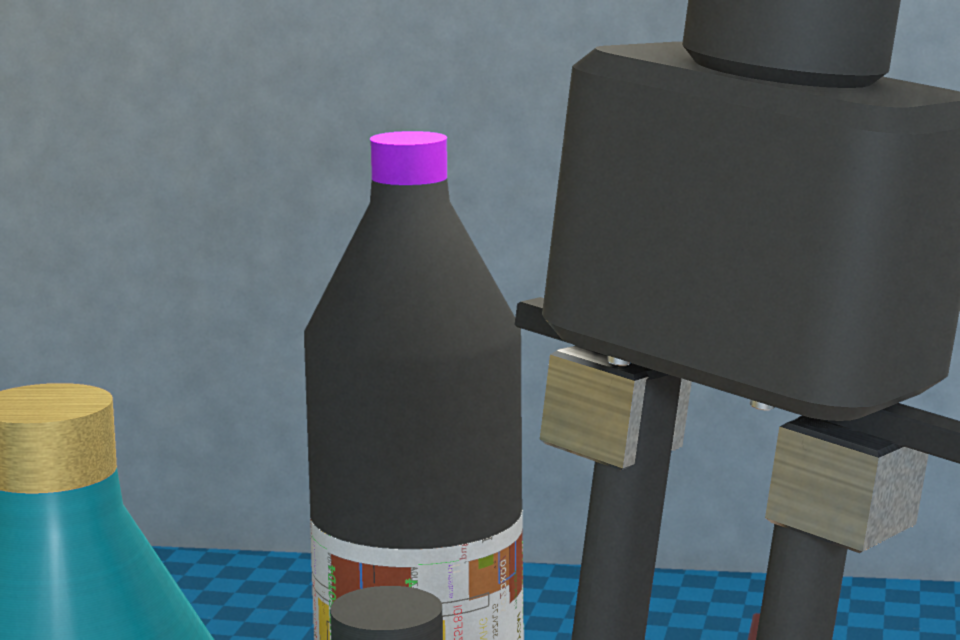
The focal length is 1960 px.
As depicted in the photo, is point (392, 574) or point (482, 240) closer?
point (392, 574)

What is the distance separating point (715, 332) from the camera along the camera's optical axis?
380 mm

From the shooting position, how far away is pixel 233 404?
3.489m

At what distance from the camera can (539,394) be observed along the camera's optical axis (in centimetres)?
340.2

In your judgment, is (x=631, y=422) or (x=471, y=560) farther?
(x=471, y=560)

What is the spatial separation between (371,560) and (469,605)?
0.144ft

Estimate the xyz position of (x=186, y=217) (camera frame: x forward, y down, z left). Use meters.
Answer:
(3.414, -0.178, 0.511)

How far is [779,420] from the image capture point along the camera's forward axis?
335.1 centimetres

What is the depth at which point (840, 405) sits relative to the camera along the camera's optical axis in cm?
36.9

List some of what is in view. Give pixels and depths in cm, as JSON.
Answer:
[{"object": "bottle", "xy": [416, 409], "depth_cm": 75.7}]

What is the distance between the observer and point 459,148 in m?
3.312

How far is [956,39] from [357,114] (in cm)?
99.3

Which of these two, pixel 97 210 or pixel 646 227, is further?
pixel 97 210

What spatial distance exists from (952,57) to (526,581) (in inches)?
44.68

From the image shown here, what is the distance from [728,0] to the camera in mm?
374

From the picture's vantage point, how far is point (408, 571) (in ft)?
2.538

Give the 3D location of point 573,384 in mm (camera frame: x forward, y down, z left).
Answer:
(420, 14, -20)

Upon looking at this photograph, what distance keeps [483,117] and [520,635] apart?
2.520 m
